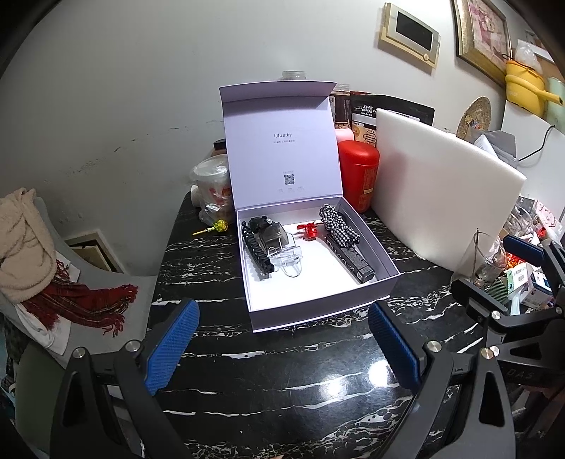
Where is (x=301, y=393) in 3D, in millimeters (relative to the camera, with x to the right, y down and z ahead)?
(25, 192, 220)

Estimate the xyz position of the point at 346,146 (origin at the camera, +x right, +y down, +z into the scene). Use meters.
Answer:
(0.136, -0.194, 0.412)

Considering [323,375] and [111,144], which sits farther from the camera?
[111,144]

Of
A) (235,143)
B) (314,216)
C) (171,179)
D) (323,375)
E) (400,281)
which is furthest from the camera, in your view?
(171,179)

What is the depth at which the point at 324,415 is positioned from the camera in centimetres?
19.5

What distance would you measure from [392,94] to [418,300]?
590mm

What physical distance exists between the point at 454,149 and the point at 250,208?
0.387 meters

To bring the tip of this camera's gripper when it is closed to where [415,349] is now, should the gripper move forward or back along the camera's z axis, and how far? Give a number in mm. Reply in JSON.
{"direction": "back", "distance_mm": 65}

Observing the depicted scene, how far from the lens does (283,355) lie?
26.1cm

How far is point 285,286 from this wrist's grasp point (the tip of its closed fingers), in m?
0.219

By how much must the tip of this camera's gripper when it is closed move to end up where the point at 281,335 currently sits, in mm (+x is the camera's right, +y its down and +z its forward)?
(1, 101, 153)

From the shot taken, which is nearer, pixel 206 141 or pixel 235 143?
pixel 235 143

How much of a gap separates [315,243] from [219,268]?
18.7cm

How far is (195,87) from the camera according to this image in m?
0.429

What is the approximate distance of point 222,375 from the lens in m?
0.237

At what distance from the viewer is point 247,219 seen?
0.426 m

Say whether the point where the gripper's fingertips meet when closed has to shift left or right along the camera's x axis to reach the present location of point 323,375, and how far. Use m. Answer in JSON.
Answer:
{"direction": "right", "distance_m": 0.054}

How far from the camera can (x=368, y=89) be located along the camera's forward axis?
18.95 inches

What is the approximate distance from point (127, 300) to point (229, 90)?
73.6cm

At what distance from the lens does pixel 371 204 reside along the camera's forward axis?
499 millimetres

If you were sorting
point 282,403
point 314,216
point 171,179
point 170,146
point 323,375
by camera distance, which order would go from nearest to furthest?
point 282,403 → point 323,375 → point 314,216 → point 170,146 → point 171,179

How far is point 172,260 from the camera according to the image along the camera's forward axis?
1.296ft

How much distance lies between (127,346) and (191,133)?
1.919ft

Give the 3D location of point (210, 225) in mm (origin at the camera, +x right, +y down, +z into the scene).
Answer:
(-154, -29, 456)

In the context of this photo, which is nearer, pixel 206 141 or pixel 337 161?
pixel 337 161

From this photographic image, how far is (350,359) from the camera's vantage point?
250mm

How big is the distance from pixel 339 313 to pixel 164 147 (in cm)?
60.2
